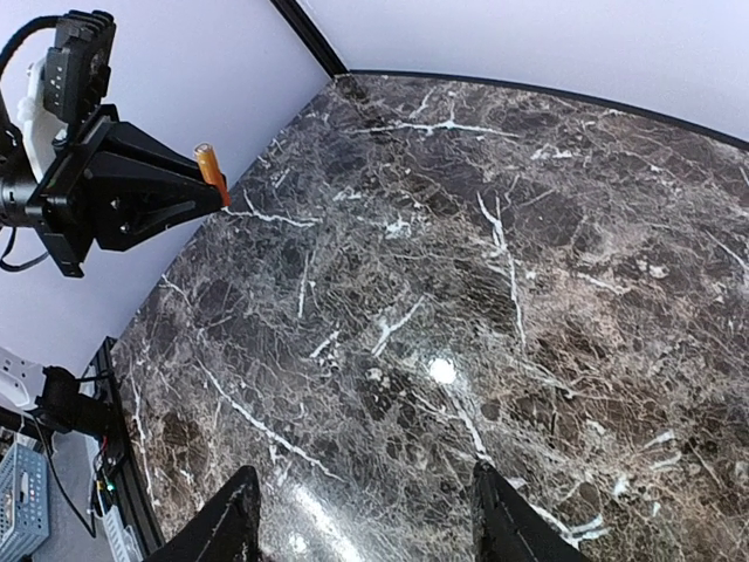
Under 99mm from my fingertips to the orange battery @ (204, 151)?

no

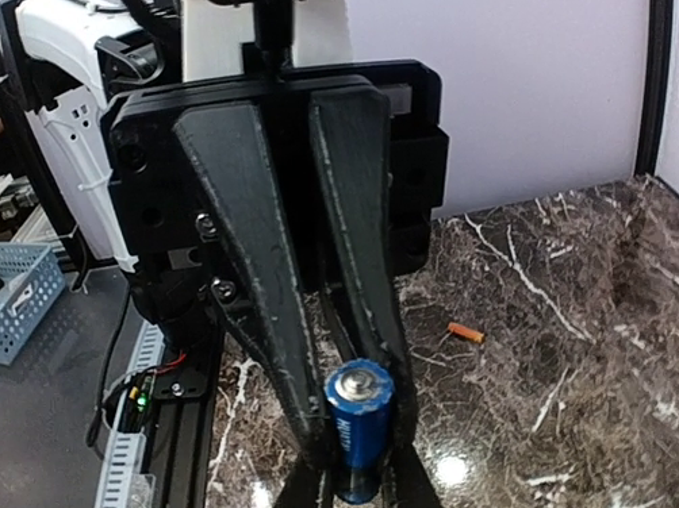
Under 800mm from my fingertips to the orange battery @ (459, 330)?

yes

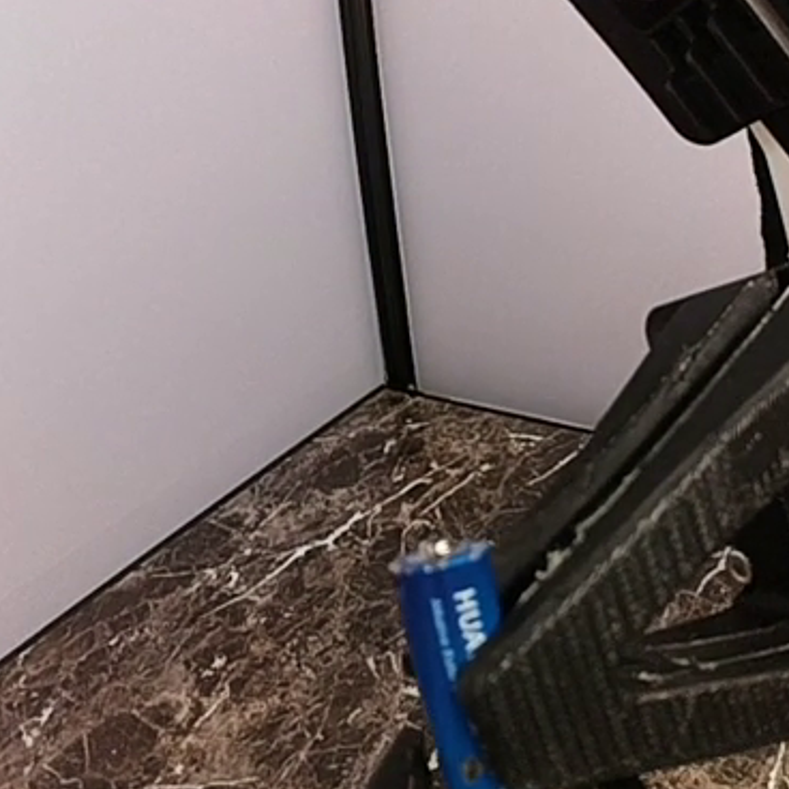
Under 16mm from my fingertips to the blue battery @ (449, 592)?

no

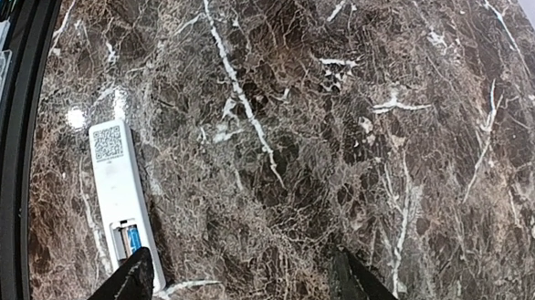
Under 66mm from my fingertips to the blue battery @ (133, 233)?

no

